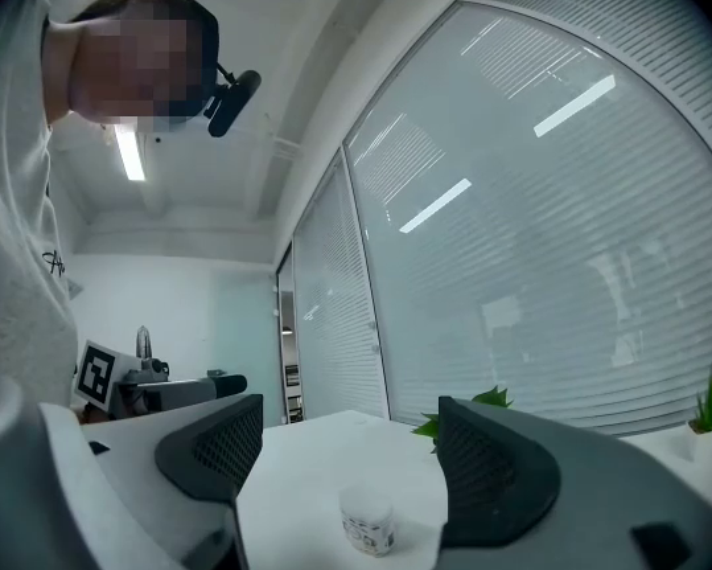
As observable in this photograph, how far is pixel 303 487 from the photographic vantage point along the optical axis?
0.900 ft

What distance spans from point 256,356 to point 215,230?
5.994 feet

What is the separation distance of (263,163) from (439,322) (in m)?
2.55

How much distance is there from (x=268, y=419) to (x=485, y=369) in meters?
2.40

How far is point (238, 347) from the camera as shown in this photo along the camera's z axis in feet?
6.69

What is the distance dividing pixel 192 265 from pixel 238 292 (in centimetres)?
72.0

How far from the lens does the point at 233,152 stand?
1.92 m

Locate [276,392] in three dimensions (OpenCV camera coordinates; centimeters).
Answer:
(-93.5, 125.6, 206.5)

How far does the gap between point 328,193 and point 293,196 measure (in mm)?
882

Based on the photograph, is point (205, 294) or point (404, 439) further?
point (205, 294)

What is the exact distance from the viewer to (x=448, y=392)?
494 mm

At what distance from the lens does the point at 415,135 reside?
66.2cm

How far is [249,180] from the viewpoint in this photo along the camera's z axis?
2.27 metres

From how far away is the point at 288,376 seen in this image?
86.80 inches

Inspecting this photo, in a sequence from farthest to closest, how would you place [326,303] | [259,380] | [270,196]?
[270,196] > [259,380] > [326,303]

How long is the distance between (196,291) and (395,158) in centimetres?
250.0

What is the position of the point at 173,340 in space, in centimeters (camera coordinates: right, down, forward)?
(-203.4, 58.2, 169.5)

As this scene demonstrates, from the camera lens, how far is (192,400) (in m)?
0.13

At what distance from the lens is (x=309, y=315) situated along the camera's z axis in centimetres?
139.8

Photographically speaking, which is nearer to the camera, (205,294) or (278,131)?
(278,131)

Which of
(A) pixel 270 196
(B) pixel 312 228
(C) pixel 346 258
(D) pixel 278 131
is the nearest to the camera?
(C) pixel 346 258

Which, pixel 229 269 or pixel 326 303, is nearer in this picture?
pixel 326 303

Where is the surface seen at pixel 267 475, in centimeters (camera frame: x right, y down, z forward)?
(-19.7, 42.4, 31.1)
